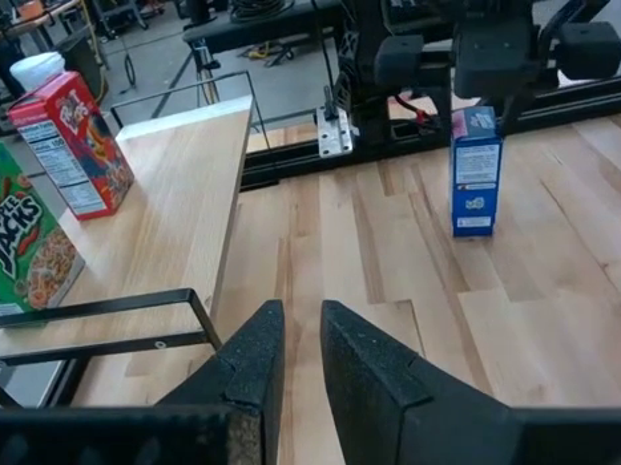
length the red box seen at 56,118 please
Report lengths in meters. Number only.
0.125

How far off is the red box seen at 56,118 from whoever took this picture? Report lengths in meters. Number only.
0.368

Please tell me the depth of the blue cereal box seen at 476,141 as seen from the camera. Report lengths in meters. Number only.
0.406

